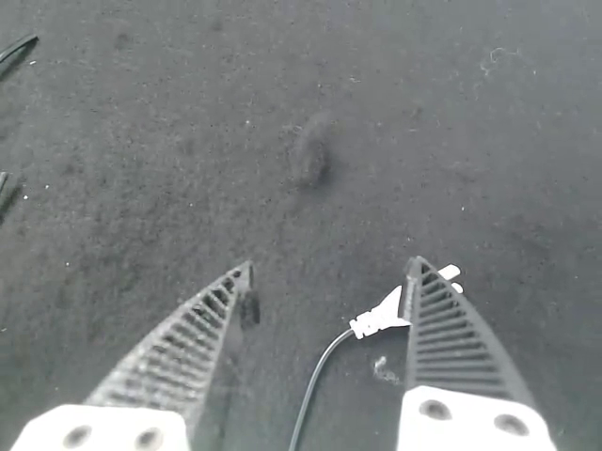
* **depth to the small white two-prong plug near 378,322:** 19.1 centimeters.
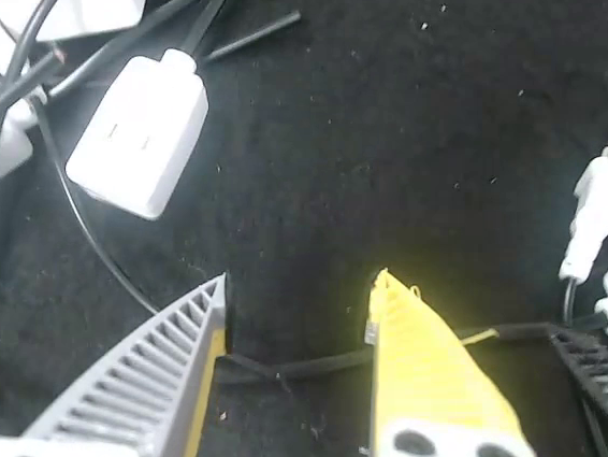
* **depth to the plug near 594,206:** 16.0 centimeters.
